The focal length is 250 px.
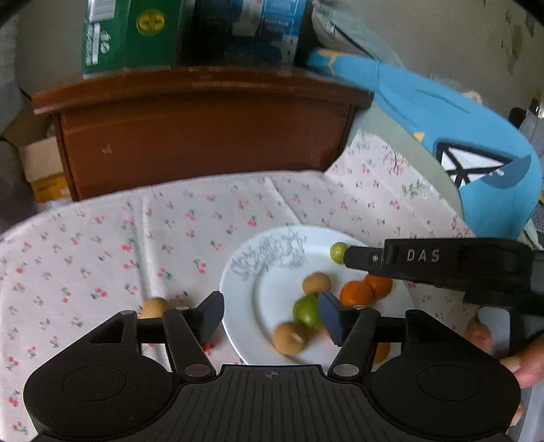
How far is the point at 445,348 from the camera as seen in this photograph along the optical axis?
61 millimetres

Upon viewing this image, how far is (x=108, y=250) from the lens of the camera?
0.782 feet

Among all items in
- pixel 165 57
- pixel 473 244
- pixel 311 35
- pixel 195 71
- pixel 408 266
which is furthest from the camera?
pixel 311 35

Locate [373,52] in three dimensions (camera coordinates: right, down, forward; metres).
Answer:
(0.189, -0.342, 0.358)

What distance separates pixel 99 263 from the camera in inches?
8.83

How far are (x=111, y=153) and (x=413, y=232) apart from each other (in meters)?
0.426

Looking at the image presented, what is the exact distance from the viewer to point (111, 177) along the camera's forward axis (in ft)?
0.946

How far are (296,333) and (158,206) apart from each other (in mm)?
228

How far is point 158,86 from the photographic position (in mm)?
225

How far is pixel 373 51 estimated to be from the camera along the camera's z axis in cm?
35.7

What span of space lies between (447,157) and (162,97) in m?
0.359

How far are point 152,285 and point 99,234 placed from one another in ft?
0.342

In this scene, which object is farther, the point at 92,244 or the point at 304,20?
the point at 304,20

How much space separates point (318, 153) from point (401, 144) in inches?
5.64

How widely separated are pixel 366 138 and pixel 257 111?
183mm

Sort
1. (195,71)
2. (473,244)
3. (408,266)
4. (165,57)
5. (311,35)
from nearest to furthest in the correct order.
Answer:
(473,244) < (408,266) < (165,57) < (195,71) < (311,35)

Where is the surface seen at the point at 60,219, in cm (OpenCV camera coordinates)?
(-27.8, -2.0, 24.6)

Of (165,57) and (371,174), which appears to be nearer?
(165,57)

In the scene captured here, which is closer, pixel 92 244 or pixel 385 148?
pixel 92 244

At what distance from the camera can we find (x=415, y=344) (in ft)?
0.220

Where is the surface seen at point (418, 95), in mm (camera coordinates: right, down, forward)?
(205, -196, 273)

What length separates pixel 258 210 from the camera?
330 mm

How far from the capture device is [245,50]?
1.382 feet
